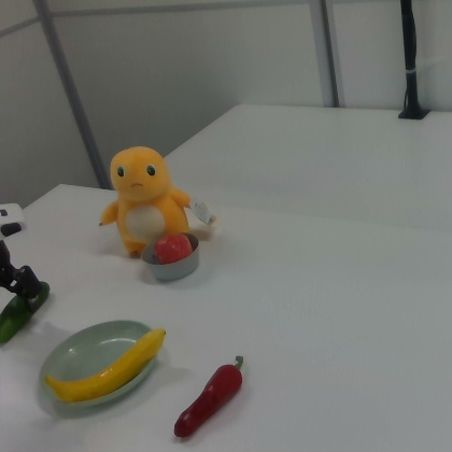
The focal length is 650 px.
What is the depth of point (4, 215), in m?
1.139
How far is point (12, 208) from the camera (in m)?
1.161
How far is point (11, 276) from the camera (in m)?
1.184
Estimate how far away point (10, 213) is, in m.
1.147
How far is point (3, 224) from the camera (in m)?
1.124
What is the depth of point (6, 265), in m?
1.176
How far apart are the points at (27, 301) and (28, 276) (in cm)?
6.4
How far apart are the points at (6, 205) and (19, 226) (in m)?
0.058
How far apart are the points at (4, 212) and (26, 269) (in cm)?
11.0
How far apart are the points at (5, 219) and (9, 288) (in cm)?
14.4
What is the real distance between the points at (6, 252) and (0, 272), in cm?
3.9
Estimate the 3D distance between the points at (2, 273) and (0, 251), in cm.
4.8
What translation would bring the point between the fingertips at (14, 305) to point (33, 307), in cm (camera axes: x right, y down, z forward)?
4.8, 0.2, -2.4
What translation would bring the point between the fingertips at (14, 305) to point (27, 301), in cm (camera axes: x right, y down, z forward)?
4.2, -0.9, -3.9
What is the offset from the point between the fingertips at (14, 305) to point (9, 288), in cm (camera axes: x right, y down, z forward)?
2.0, -3.5, -6.4
